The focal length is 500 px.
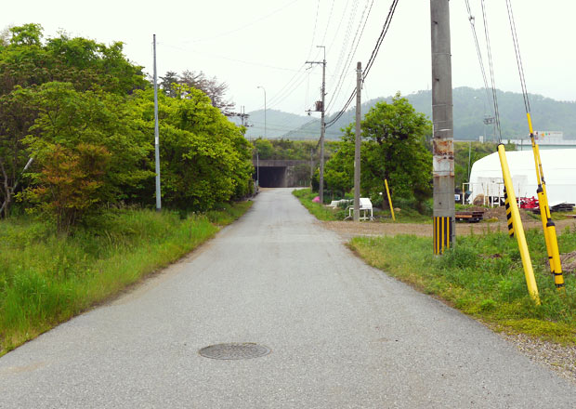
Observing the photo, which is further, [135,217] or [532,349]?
[135,217]

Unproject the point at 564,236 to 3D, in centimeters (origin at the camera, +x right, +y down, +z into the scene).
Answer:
(702, 81, 1267)

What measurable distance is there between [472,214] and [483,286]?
70.7 ft

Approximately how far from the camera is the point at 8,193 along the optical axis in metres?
19.5

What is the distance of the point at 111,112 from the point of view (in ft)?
48.1

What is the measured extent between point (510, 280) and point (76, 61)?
2895cm

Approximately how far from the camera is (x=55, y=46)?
96.2ft

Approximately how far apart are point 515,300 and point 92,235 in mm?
10799

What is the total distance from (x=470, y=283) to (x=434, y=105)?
14.8 feet

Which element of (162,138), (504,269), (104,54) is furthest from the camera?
(104,54)

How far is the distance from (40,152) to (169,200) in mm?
14604

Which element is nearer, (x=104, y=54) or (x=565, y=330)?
(x=565, y=330)

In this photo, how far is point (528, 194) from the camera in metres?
42.5

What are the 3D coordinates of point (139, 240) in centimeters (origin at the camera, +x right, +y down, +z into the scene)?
(-441, 107, 1487)

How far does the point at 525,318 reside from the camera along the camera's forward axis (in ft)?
21.5

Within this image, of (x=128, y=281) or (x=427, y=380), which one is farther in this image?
(x=128, y=281)

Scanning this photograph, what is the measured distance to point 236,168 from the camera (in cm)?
3259

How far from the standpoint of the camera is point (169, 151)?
88.2 feet

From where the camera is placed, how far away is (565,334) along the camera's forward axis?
19.1 ft

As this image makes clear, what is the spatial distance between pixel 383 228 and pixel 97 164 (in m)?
15.2

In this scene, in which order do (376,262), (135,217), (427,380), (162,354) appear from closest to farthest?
(427,380) < (162,354) < (376,262) < (135,217)

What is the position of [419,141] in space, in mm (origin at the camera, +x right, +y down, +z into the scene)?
(8945, -4267, 33969)

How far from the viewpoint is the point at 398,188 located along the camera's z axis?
109 feet
